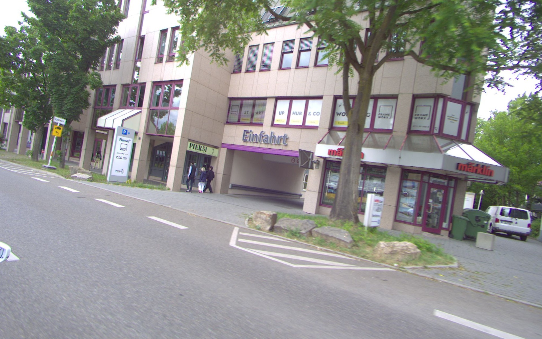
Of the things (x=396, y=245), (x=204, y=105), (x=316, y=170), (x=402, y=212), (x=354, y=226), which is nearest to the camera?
(x=396, y=245)

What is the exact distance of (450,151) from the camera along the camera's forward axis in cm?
1219

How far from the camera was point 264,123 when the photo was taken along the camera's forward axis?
16910mm

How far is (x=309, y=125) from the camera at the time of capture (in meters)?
15.5

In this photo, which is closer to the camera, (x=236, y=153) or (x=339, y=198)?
(x=339, y=198)

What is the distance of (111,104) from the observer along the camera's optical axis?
23224mm

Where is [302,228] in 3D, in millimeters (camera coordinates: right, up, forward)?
(834, -1374, 7759)

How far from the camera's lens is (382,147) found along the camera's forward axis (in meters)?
13.2

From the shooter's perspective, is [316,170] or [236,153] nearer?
[316,170]

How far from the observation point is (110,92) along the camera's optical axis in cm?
2102

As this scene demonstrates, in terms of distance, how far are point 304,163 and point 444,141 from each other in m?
6.21

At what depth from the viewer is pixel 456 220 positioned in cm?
1279

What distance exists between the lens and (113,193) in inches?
443

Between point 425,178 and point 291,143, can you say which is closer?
point 425,178

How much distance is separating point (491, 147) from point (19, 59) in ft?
118

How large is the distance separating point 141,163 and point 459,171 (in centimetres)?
1744

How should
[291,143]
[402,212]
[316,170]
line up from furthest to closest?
1. [291,143]
2. [316,170]
3. [402,212]

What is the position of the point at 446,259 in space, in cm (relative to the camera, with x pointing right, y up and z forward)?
(430, -196, 687)

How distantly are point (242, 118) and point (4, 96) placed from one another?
1886 cm

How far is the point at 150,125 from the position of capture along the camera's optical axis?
18671 millimetres

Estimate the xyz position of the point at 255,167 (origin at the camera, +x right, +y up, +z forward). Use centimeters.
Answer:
(-127, 71, 2142)

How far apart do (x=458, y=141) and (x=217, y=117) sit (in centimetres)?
1328

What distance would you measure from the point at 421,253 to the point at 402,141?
694 centimetres
